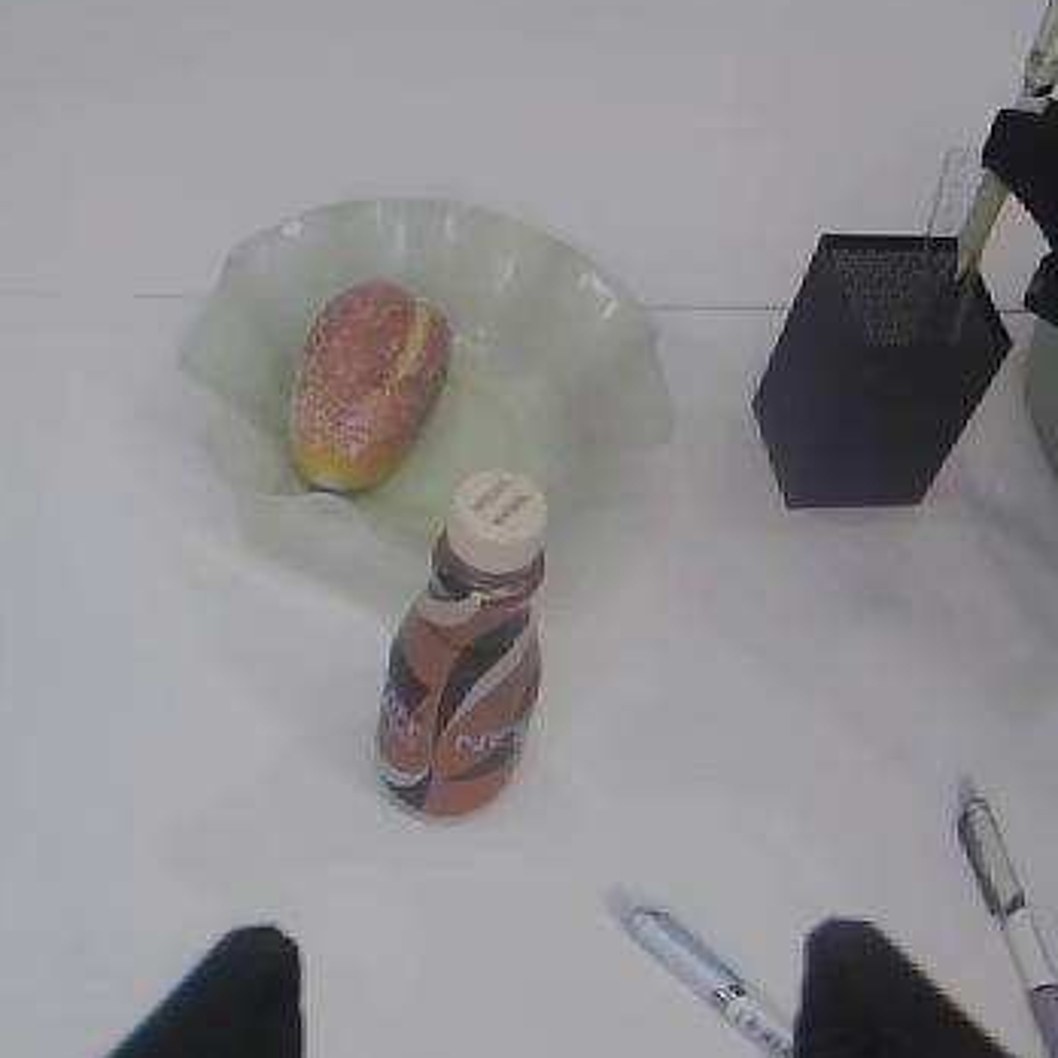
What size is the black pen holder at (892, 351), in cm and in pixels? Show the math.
Actual span ≈ 13.1 cm
Edges: (822, 507), (937, 239)
Span in pixels = √((937 − 822)² + (507 − 239)²) = 292 px
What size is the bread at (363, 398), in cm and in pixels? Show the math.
Actual span ≈ 9.9 cm
Edges: (333, 488), (401, 286)
Span in pixels = √((401 − 333)² + (488 − 286)²) = 213 px
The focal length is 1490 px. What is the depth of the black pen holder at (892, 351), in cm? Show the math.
Distance = focal length × actual span / span in pixels = 1490 × 13.1 / 292 = 66.8 cm
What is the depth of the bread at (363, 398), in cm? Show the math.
Distance = focal length × actual span / span in pixels = 1490 × 9.9 / 213 = 69.3 cm
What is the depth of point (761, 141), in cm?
88.3
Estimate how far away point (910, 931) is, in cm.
59.9
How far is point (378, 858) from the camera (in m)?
0.582
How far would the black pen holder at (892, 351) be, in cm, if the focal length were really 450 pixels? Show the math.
Distance = focal length × actual span / span in pixels = 450 × 13.1 / 292 = 20.2 cm
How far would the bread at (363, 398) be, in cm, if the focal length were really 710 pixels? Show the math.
Distance = focal length × actual span / span in pixels = 710 × 9.9 / 213 = 33.0 cm
